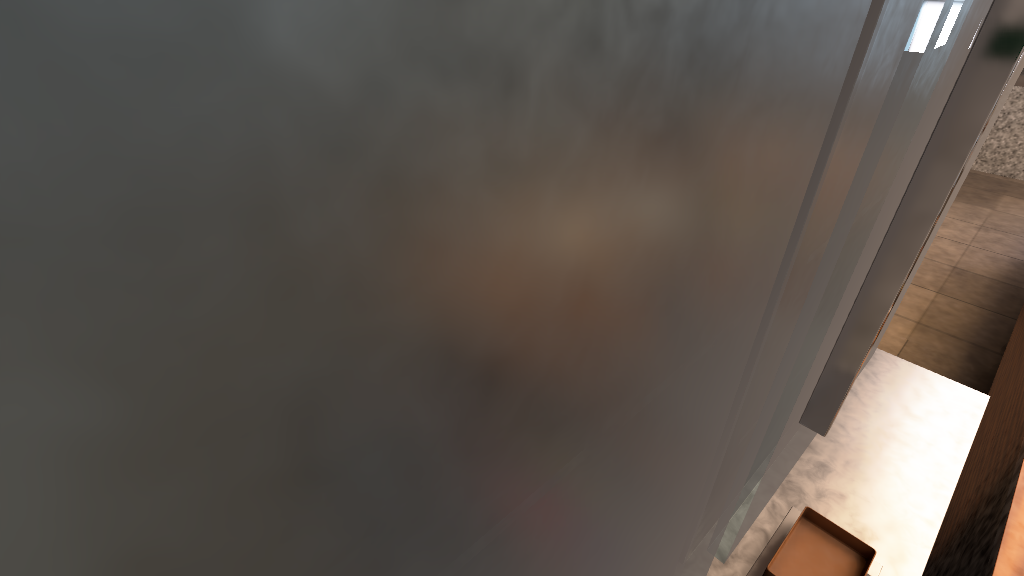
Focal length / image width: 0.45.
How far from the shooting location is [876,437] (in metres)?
1.73

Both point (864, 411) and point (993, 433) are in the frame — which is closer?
point (864, 411)

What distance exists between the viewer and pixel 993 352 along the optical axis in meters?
3.55

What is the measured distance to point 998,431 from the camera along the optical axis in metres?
2.36

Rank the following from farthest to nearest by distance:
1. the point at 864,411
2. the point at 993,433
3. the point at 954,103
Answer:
the point at 993,433
the point at 864,411
the point at 954,103

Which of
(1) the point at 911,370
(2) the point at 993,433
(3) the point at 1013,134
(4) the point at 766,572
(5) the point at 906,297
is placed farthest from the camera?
(3) the point at 1013,134

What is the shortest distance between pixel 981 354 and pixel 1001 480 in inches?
87.98

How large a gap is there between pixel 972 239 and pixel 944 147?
19.645 feet

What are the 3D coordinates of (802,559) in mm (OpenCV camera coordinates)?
(775, 724, 1350)

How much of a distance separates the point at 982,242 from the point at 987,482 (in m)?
4.09

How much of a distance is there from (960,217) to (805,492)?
560.3cm

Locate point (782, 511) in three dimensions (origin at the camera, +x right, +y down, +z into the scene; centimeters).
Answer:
(80.1, 66.2, 149.8)

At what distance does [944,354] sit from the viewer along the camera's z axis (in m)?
3.53

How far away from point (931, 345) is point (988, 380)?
37.7cm

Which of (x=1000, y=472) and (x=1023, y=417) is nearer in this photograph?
(x=1000, y=472)

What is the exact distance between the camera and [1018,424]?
2.09 meters

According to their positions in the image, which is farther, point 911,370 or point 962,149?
point 911,370

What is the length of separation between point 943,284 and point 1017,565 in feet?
12.82

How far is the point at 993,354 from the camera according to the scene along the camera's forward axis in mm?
3533

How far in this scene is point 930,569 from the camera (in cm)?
211.8

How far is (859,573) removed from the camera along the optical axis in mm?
1320

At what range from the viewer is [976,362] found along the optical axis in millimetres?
3463

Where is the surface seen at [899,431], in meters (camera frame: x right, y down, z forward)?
(1.341, 0.496, 1.751)
